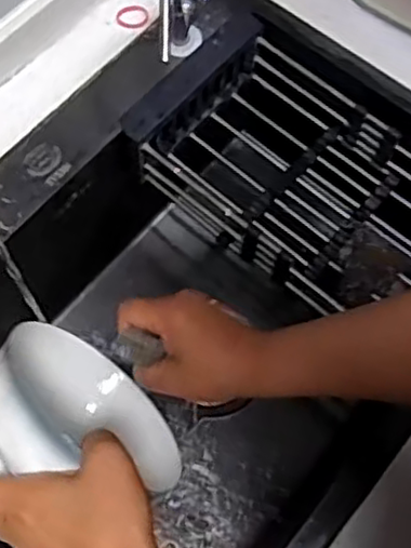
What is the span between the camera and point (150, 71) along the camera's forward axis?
0.721 metres

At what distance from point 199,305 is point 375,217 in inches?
12.00

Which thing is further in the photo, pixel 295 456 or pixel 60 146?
pixel 295 456

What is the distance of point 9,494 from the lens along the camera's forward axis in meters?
0.404

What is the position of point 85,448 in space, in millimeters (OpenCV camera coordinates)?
(-67, 97, 404)

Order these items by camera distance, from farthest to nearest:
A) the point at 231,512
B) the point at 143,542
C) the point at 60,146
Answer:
1. the point at 231,512
2. the point at 60,146
3. the point at 143,542

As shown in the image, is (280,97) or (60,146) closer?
(60,146)

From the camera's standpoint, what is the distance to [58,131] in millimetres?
684

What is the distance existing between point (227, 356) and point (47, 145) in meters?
0.312

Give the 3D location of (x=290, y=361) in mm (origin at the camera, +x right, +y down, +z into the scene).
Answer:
(55, 56, 467)

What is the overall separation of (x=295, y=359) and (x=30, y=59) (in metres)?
0.425

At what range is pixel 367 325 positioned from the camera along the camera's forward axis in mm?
444

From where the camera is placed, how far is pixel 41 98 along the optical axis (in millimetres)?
692

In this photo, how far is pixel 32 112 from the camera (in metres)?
0.686

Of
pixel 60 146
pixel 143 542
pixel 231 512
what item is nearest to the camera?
pixel 143 542

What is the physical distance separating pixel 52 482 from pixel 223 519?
38.7 centimetres

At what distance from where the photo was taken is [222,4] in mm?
728

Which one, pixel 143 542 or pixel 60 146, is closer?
pixel 143 542

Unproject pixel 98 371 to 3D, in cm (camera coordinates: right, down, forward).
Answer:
(-8.0, 7.3, 54.4)

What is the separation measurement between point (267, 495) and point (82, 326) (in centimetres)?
27.5

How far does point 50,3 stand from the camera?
69.0 centimetres

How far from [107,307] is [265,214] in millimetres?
222

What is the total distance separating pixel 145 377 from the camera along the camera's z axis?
19.81 inches
